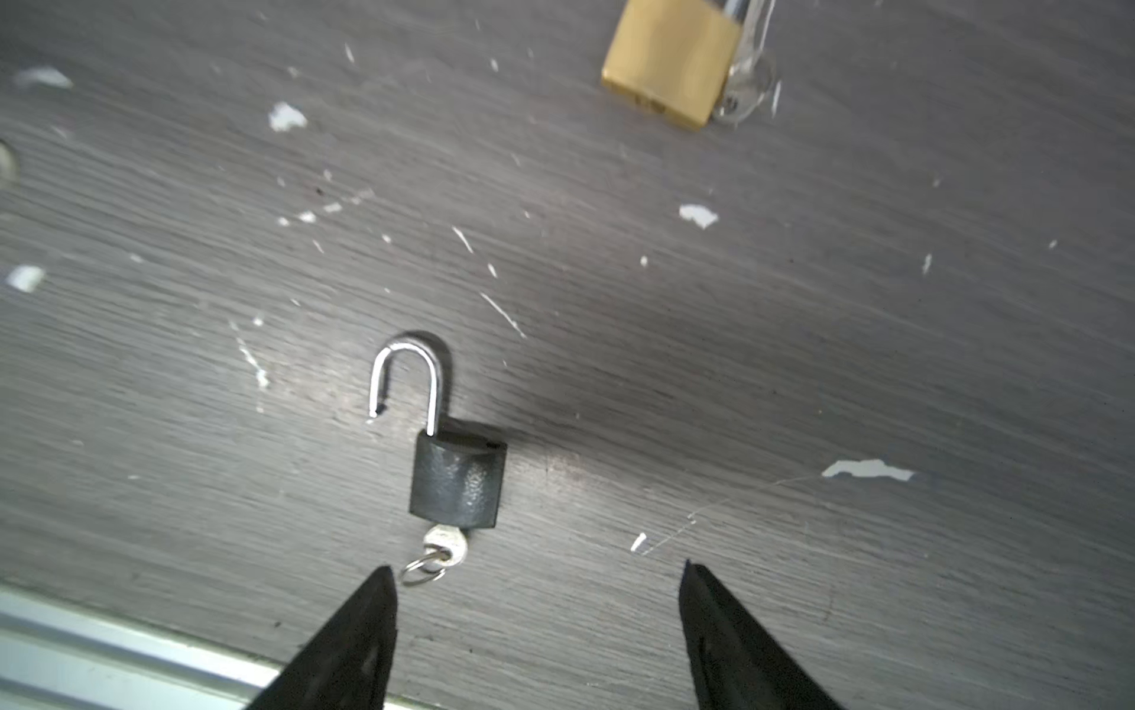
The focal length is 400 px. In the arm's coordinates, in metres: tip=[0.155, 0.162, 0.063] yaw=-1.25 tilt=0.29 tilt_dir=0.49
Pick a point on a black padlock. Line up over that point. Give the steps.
Black padlock: at (460, 480)
Going straight down, the gripper lands at: (545, 472)
Gap right in the image ≈ -0.029 m
Gap up in the image ≈ 0.004 m
Image right, in the arm's axes = (cos(yaw), sin(yaw)) = (cos(-1.25), sin(-1.25)) = (0.315, -0.949)
Image up, in the arm's axes = (-sin(yaw), cos(yaw)) = (0.949, 0.315)
Move = gap right × image right + gap up × image up = -0.029 × (0.315, -0.949) + 0.004 × (0.949, 0.315) = (-0.005, 0.029) m
New position = tip + move = (0.155, 0.162) + (-0.005, 0.029) = (0.150, 0.191) m
Length of the move = √((-0.005)² + 0.029²) = 0.029 m
Lined up to begin with (within 0.02 m)? 0.029 ≥ 0.02, so no
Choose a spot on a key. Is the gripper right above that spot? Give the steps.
Key: at (447, 545)
Going straight down, the gripper lands at: (545, 472)
Gap right in the image ≈ -0.036 m
Gap up in the image ≈ -0.023 m
Image right, in the arm's axes = (cos(yaw), sin(yaw)) = (cos(-1.25), sin(-1.25)) = (0.315, -0.949)
Image up, in the arm's axes = (-sin(yaw), cos(yaw)) = (0.949, 0.315)
Move = gap right × image right + gap up × image up = -0.036 × (0.315, -0.949) + (-0.023) × (0.949, 0.315) = (-0.033, 0.027) m
New position = tip + move = (0.155, 0.162) + (-0.033, 0.027) = (0.122, 0.189) m
Length of the move = √((-0.033)² + 0.027²) = 0.043 m
Lined up (within 0.02 m)? 0.043 ≥ 0.02, so no
